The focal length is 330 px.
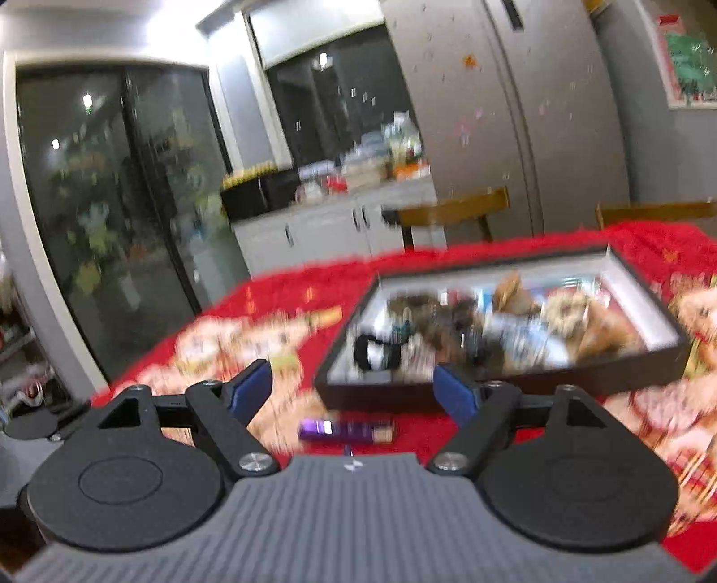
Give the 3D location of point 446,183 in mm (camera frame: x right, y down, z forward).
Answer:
(389, -430, 1336)

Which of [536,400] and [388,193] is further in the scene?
[388,193]

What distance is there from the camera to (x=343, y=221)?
1.919 metres

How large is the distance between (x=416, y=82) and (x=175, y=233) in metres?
1.616

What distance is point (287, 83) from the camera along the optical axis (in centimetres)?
213.6

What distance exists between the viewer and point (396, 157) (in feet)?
6.232

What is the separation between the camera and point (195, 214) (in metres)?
2.031

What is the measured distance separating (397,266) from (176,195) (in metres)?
1.847

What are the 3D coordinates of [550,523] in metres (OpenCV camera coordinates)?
(0.030, 0.037, 0.035)

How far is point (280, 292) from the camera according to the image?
2.075ft

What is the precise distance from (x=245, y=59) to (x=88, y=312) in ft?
6.696

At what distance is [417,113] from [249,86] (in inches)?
61.41

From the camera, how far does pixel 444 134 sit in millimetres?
1252

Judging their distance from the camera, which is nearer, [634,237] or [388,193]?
[634,237]

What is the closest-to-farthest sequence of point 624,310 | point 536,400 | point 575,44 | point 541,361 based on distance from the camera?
point 536,400, point 541,361, point 624,310, point 575,44

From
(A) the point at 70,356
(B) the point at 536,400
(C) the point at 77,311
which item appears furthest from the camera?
(C) the point at 77,311

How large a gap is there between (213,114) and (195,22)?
2.813 ft

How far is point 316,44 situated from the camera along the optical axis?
6.209 feet

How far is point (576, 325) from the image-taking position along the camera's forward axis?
26.0 centimetres

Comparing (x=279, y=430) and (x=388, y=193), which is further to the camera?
(x=388, y=193)

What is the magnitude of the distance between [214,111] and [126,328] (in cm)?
174.4

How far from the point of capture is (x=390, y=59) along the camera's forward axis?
1848mm

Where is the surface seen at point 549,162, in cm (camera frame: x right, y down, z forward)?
(81.0, -51.1, 115.7)
